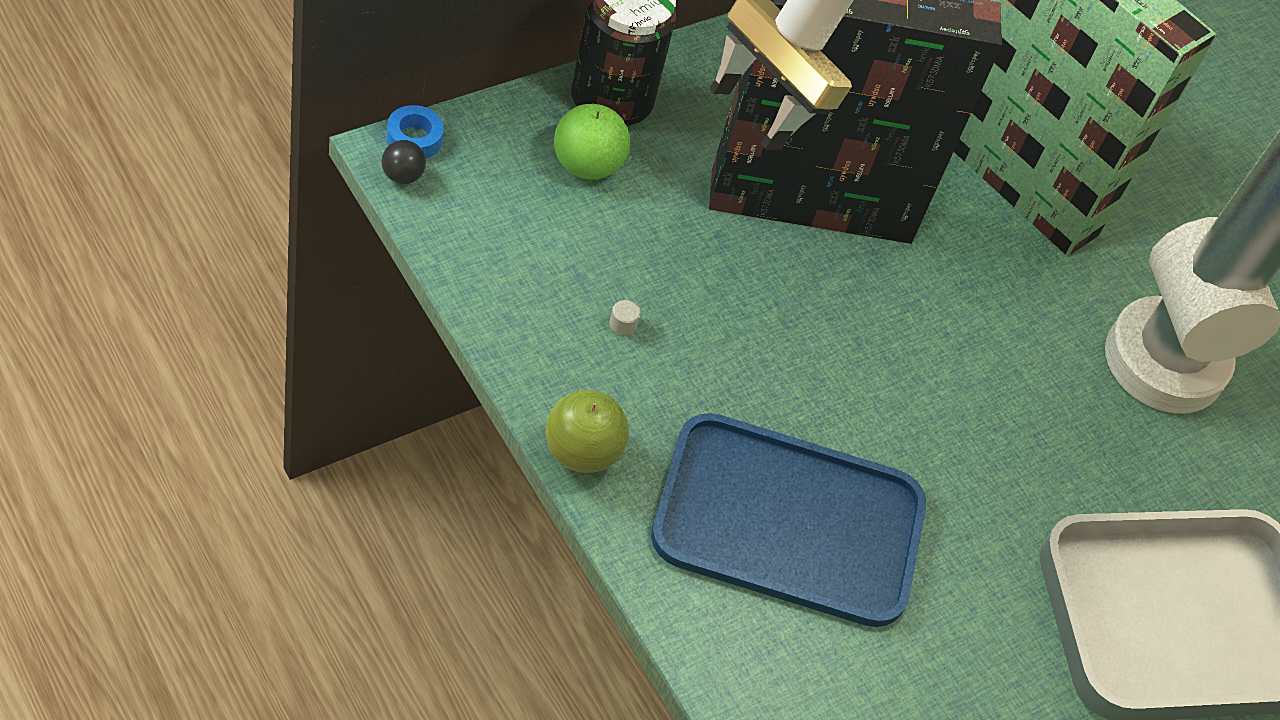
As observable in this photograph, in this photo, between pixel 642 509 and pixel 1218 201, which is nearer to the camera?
pixel 642 509

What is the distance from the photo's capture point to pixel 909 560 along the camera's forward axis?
5.465 ft

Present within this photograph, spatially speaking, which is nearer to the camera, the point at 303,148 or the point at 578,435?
the point at 578,435

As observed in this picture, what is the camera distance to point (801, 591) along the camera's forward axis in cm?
162.9

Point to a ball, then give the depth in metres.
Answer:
(403, 162), 1.798 metres

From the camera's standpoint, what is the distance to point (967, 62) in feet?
5.528

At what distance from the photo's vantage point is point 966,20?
5.490 ft

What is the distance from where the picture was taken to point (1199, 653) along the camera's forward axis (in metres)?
1.671

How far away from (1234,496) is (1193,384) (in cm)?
11.3

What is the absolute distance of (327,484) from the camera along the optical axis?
2.453 meters

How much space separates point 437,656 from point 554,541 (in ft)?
0.746

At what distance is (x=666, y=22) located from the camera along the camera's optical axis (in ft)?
5.966

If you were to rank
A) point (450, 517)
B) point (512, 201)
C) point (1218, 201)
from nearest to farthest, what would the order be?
point (512, 201)
point (1218, 201)
point (450, 517)

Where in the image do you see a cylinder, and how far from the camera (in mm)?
(624, 317), 1754 mm

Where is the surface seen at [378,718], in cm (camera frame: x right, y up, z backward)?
(-31.8, -43.6, -228.0)

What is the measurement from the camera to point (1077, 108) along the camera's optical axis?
181.2 centimetres

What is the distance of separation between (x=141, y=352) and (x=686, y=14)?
0.920m

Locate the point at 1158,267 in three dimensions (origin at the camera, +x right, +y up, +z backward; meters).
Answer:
(0.489, 0.087, -1.769)

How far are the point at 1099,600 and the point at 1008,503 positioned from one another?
120 millimetres
